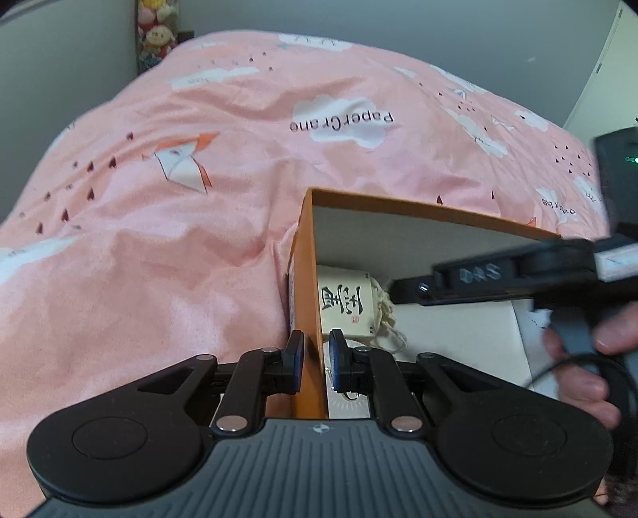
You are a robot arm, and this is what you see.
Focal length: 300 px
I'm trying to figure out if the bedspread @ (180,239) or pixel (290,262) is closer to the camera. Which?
the bedspread @ (180,239)
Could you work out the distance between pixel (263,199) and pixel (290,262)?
0.083 m
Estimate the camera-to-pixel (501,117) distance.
0.778 m
